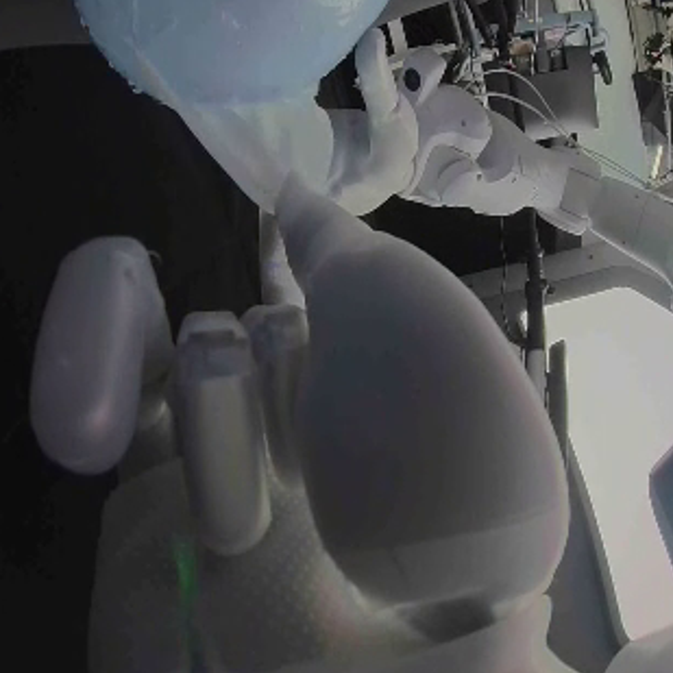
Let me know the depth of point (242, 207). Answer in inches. 34.8
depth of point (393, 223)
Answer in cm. 294.1
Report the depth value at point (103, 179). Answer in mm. 446
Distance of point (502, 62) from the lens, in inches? 21.1
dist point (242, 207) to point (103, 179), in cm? 48.0
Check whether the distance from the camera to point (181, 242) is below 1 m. yes
